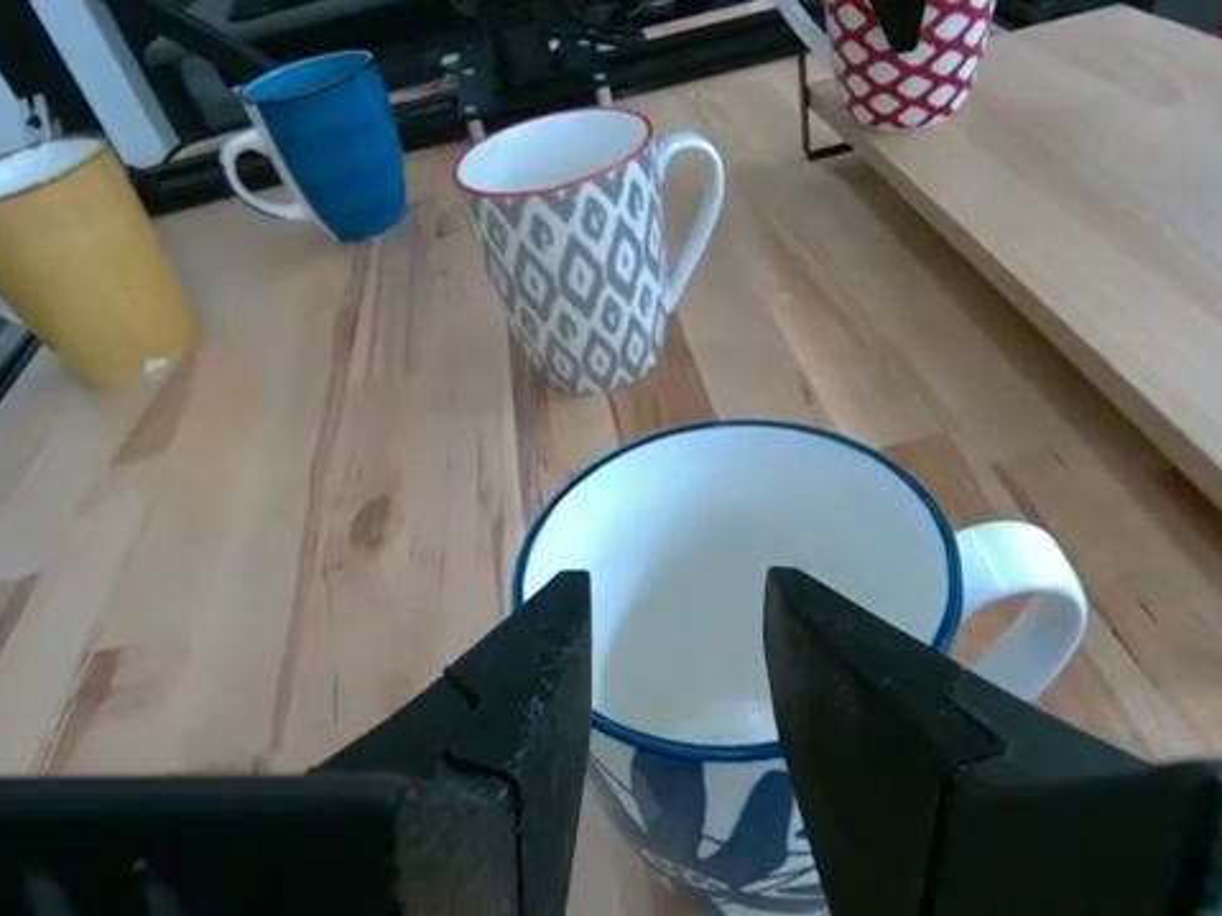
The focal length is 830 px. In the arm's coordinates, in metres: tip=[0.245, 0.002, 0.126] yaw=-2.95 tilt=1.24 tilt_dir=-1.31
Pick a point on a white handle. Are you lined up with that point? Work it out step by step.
White handle: at (1016, 565)
Going straight down, the gripper lands at: (718, 763)
Gap right in the image ≈ 0.060 m
Gap up in the image ≈ 0.037 m
Image right, in the arm's axes = (cos(yaw), sin(yaw)) = (cos(-2.95), sin(-2.95)) = (-0.982, -0.190)
Image up, in the arm's axes = (-sin(yaw), cos(yaw)) = (0.190, -0.982)
Move = gap right × image right + gap up × image up = 0.060 × (-0.982, -0.190) + 0.037 × (0.190, -0.982) = (-0.052, -0.048) m
New position = tip + move = (0.245, 0.002) + (-0.052, -0.048) = (0.193, -0.046) m
Distance to move = √((-0.052)² + (-0.048)²) = 0.071 m
Lined up (within 0.02 m)? 0.071 ≥ 0.02, so no
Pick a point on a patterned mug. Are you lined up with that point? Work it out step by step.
Patterned mug: at (728, 498)
Going straight down, the gripper lands at: (718, 763)
Gap right in the image ≈ 0.008 m
Gap up in the image ≈ 0.069 m
Image right, in the arm's axes = (cos(yaw), sin(yaw)) = (cos(-2.95), sin(-2.95)) = (-0.982, -0.190)
Image up, in the arm's axes = (-sin(yaw), cos(yaw)) = (0.190, -0.982)
Move = gap right × image right + gap up × image up = 0.008 × (-0.982, -0.190) + 0.069 × (0.190, -0.982) = (0.005, -0.069) m
New position = tip + move = (0.245, 0.002) + (0.005, -0.069) = (0.250, -0.067) m
Distance to move = √(0.005² + (-0.069)²) = 0.069 m
Lined up (within 0.02 m)? 0.069 ≥ 0.02, so no
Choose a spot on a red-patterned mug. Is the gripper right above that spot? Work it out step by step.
Red-patterned mug: at (904, 47)
Going straight down, the gripper lands at: (718, 763)
Gap right in the image ≈ 0.123 m
Gap up in the image ≈ 0.350 m
Image right, in the arm's axes = (cos(yaw), sin(yaw)) = (cos(-2.95), sin(-2.95)) = (-0.982, -0.190)
Image up, in the arm's axes = (-sin(yaw), cos(yaw)) = (0.190, -0.982)
Move = gap right × image right + gap up × image up = 0.123 × (-0.982, -0.190) + 0.350 × (0.190, -0.982) = (-0.054, -0.367) m
New position = tip + move = (0.245, 0.002) + (-0.054, -0.367) = (0.191, -0.365) m
Distance to move = √((-0.054)² + (-0.367)²) = 0.371 m
Lined up (within 0.02 m)? 0.371 ≥ 0.02, so no
